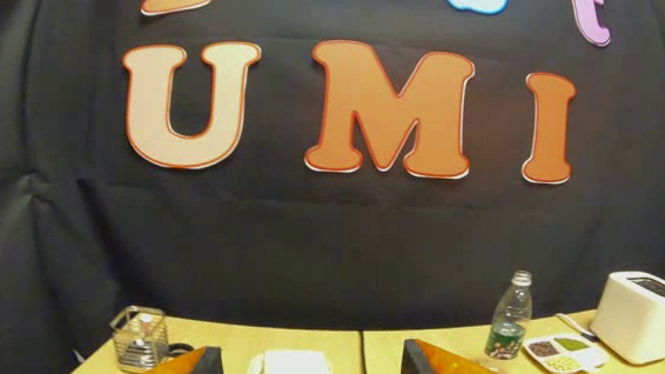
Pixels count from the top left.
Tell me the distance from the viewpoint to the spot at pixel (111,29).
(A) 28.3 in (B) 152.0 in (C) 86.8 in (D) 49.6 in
(A) 28.3 in
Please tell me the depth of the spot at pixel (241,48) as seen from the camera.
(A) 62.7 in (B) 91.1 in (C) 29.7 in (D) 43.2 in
(C) 29.7 in
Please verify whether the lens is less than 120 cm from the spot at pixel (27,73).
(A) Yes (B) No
(A) Yes
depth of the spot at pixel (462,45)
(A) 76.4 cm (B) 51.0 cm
(A) 76.4 cm
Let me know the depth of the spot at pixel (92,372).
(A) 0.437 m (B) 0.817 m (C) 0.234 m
(A) 0.437 m
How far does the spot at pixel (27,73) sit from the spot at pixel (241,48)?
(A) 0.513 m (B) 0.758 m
(A) 0.513 m
